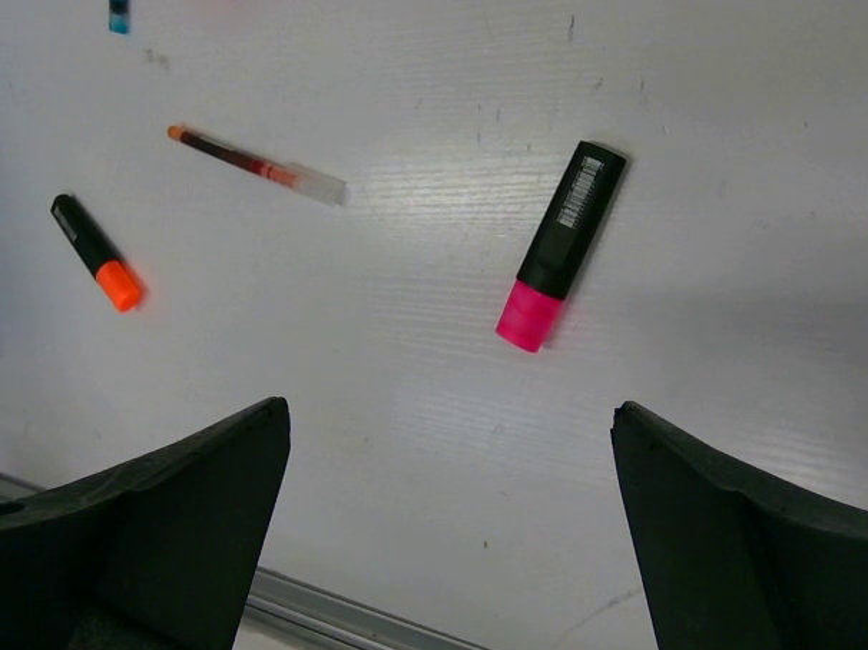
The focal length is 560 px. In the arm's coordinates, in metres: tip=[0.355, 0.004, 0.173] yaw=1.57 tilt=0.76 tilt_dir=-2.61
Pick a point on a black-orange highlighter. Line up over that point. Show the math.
Black-orange highlighter: at (96, 251)
Spot straight below the gripper: (595, 312)
Error right in the image ≈ -0.383 m
Error up in the image ≈ 0.019 m
Image right, in the arm's axes = (cos(yaw), sin(yaw)) = (cos(1.57), sin(1.57)) = (0.001, 1.000)
Image up, in the arm's axes = (-sin(yaw), cos(yaw)) = (-1.000, 0.001)
Move = error right * image right + error up * image up = -0.383 * (0.001, 1.000) + 0.019 * (-1.000, 0.001) = (-0.019, -0.383) m
New position = tip + move = (0.355, 0.004) + (-0.019, -0.383) = (0.336, -0.379) m
Distance to move = sqrt((-0.019)^2 + (-0.383)^2) = 0.383 m
Already lined up (within 0.02 m)? 0.383 >= 0.02, so no
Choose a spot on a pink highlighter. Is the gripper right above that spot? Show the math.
Pink highlighter: at (546, 278)
Spot straight below the gripper: (595, 312)
Error right in the image ≈ -0.021 m
Error up in the image ≈ 0.018 m
Image right, in the arm's axes = (cos(yaw), sin(yaw)) = (cos(1.57), sin(1.57)) = (0.001, 1.000)
Image up, in the arm's axes = (-sin(yaw), cos(yaw)) = (-1.000, 0.001)
Move = error right * image right + error up * image up = -0.021 * (0.001, 1.000) + 0.018 * (-1.000, 0.001) = (-0.018, -0.021) m
New position = tip + move = (0.355, 0.004) + (-0.018, -0.021) = (0.337, -0.017) m
Distance to move = sqrt((-0.018)^2 + (-0.021)^2) = 0.028 m
Lined up (within 0.02 m)? 0.028 >= 0.02, so no
